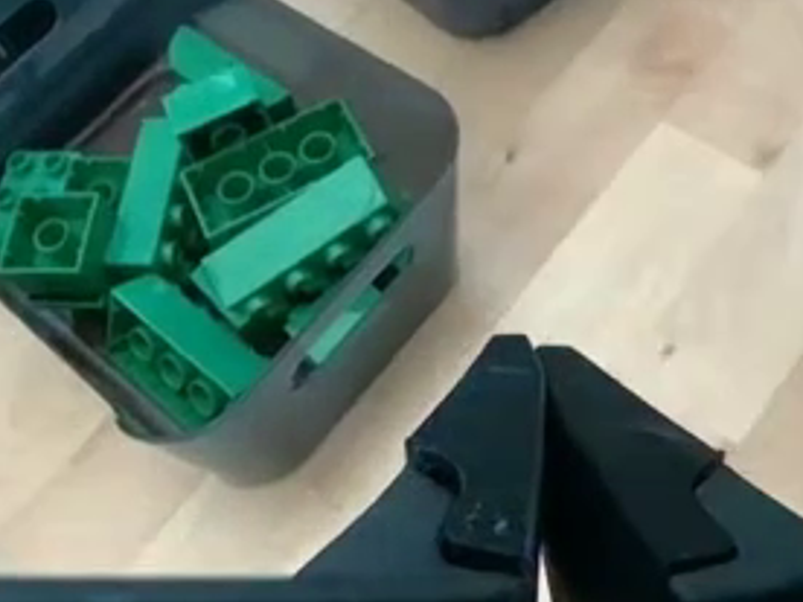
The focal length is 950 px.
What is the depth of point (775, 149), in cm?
36.6
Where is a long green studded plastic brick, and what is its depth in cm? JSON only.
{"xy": [251, 173], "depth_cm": 33.3}
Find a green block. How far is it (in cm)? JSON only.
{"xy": [181, 356], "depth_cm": 32.0}
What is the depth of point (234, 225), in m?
0.316
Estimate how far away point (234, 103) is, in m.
0.322
